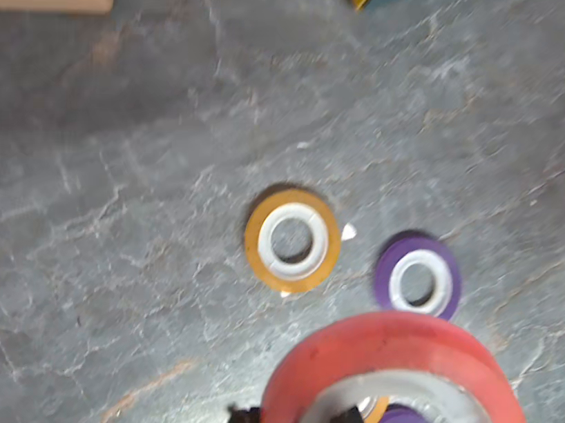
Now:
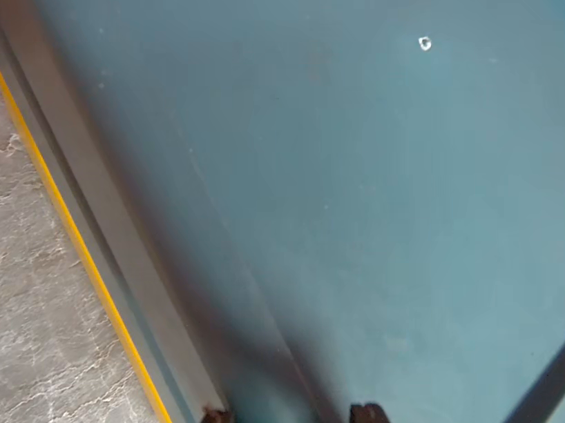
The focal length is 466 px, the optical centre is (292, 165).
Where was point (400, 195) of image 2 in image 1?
out of view
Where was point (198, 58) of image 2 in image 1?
out of view
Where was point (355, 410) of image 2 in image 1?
moved
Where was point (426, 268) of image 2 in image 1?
out of view
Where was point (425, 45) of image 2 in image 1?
out of view
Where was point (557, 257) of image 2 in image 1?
out of view
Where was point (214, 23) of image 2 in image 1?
out of view
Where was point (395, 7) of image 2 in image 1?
out of view
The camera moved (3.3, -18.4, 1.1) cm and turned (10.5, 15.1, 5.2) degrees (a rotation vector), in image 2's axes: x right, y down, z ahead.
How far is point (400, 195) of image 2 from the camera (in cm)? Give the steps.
In image 1: out of view, so can't triangulate
Depth by eye ≈ 12.1 cm
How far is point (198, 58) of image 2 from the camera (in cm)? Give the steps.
In image 1: out of view, so can't triangulate
Depth by eye ≈ 10.5 cm
